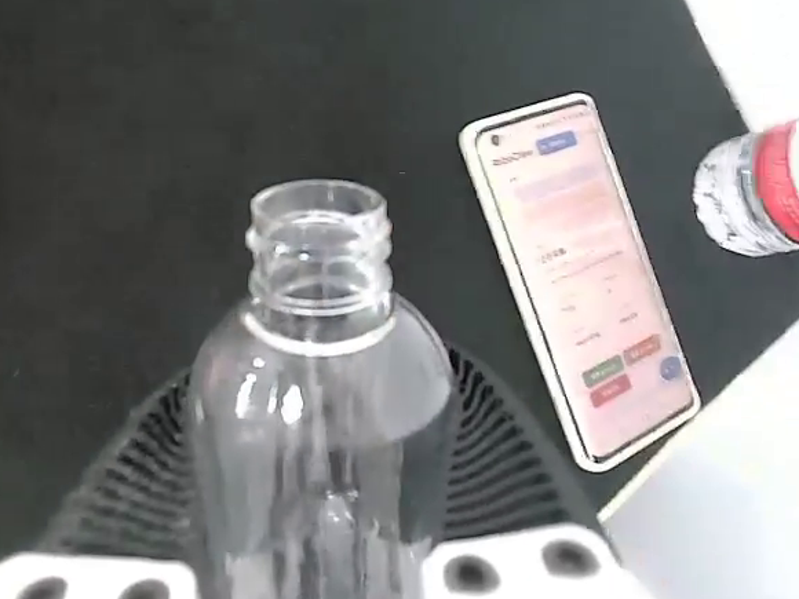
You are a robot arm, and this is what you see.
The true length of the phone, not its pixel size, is 165 mm.
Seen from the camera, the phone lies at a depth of 286 mm.
